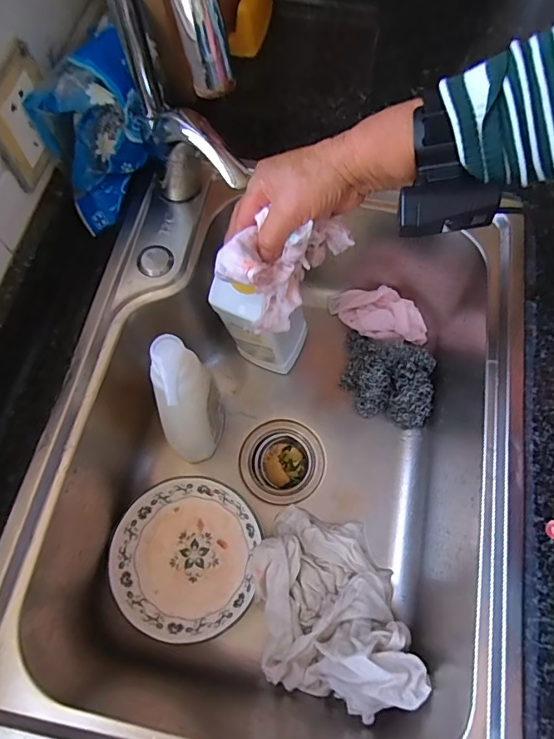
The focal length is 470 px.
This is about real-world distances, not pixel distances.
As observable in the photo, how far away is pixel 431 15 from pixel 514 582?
72.2 centimetres

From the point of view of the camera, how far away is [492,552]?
0.40m

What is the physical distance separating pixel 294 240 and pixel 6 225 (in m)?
0.27

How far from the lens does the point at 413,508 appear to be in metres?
0.59

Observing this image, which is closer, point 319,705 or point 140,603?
point 319,705

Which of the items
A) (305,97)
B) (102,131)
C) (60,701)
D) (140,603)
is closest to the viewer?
(60,701)

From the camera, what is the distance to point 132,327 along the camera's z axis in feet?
1.64

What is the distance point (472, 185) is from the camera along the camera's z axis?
0.34 metres

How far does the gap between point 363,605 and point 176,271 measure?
0.41 meters

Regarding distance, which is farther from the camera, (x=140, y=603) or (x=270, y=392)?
(x=270, y=392)

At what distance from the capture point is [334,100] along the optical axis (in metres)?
0.59

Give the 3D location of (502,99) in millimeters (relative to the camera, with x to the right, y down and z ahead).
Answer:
(148, -177, 308)

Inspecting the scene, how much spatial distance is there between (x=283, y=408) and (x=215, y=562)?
0.696 feet

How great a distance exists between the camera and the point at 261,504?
1.966 feet

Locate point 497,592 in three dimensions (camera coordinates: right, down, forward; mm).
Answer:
(180, 182, 384)

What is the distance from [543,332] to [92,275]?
470 millimetres

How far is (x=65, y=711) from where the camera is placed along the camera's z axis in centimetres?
36.2

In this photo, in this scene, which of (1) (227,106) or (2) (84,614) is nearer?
(2) (84,614)

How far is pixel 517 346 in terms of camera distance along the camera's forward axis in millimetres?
470

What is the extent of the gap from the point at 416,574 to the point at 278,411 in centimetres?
26.0

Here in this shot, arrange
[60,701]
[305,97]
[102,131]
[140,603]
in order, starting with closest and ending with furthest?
[60,701] → [102,131] → [140,603] → [305,97]

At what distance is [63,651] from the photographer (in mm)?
424

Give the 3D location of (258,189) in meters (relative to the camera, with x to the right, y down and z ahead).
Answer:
(-0.016, -0.153, 0.399)
